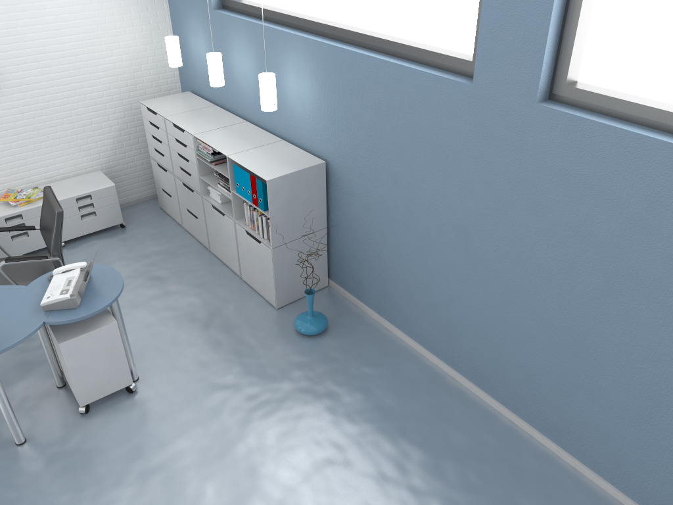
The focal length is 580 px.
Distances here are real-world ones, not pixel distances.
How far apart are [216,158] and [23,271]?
1711mm

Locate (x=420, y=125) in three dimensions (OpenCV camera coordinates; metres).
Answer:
(0.50, -0.76, 3.51)

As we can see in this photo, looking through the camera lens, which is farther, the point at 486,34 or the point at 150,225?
the point at 150,225

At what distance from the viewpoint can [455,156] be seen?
11.0ft

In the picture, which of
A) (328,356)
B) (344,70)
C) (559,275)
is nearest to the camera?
(559,275)

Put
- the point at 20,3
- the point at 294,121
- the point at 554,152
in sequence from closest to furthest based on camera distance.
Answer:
the point at 554,152 → the point at 294,121 → the point at 20,3

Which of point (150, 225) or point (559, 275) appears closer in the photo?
point (559, 275)

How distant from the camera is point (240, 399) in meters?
3.90

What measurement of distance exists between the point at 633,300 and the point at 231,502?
236 cm

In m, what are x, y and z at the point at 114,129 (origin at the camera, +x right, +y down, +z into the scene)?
(-2.24, -1.24, 5.86)

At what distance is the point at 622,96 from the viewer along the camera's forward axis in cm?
261

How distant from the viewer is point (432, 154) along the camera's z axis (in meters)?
3.50

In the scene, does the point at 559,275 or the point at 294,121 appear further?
the point at 294,121

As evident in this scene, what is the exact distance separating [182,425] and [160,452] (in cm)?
22

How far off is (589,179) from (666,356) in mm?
904

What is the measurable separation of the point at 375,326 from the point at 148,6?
3.75 meters

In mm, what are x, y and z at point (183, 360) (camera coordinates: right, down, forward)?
(-1108, 779, 4226)

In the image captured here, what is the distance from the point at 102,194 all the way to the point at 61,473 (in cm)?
292

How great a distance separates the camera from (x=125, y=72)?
5.70m

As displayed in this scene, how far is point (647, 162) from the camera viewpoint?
2.49 meters

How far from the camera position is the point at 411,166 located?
12.1 feet

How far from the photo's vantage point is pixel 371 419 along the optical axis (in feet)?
12.3

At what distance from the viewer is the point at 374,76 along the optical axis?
12.1 ft
